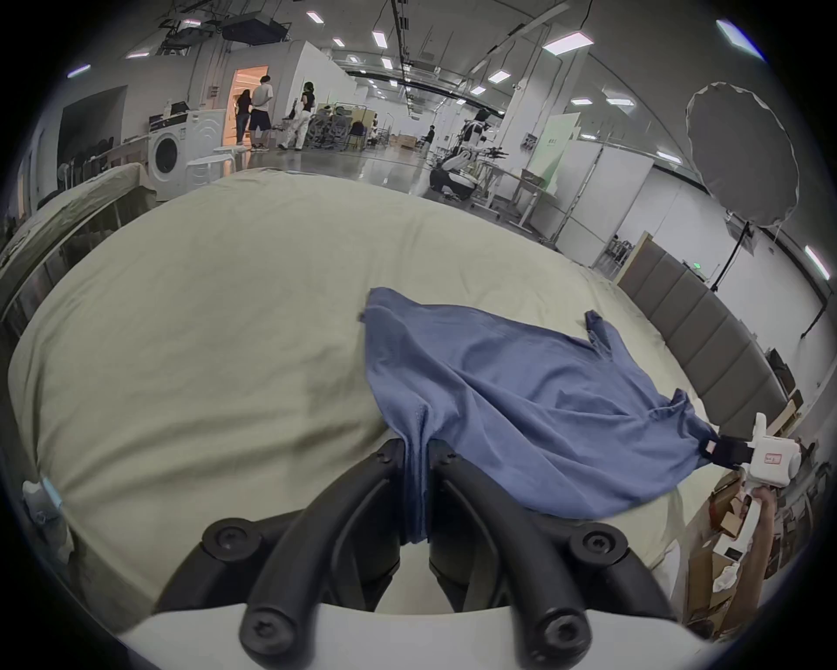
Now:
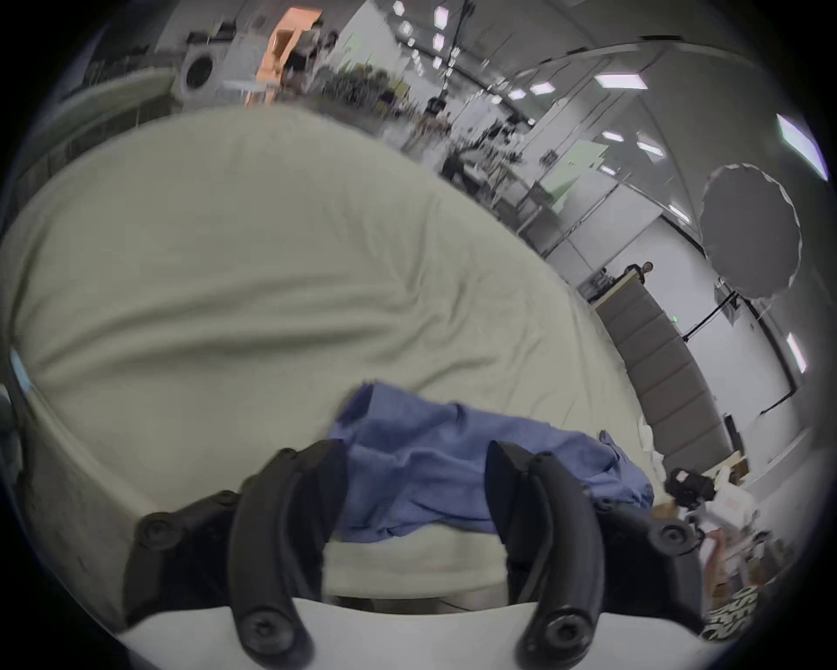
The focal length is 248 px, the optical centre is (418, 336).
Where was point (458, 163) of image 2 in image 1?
[443, 173]
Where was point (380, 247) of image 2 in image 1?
[339, 305]
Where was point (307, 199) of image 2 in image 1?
[259, 273]
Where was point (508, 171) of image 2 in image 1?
[493, 168]
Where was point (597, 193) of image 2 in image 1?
[585, 162]
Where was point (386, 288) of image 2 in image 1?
[346, 356]
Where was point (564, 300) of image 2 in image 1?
[580, 287]
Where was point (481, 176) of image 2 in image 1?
[470, 179]
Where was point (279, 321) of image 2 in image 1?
[232, 426]
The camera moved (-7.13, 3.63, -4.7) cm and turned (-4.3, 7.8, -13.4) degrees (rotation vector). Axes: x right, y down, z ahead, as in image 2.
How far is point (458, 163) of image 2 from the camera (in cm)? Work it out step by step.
Match in image 1: (443, 173)
Lens distortion: too large to triangulate
Estimated depth: about 322.3 cm
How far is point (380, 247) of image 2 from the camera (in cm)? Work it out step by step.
Match in image 1: (339, 305)
Lens distortion: small
With the camera's turn undone = (339, 305) rotated by (4.3, -7.8, 13.4) degrees = (311, 261)
Parallax in x = 311 - 380 = -69 px
Pixels from centre = 311 - 418 = -107 px
Depth = (focal length * move right - pixels from centre * move ahead) / parallax = (248 * (-7.13) - (-107) * (-4.7)) / (-69) = (-1768.24 - 502.9) / (-69) = -2271.14 / (-69) = 32.9 cm
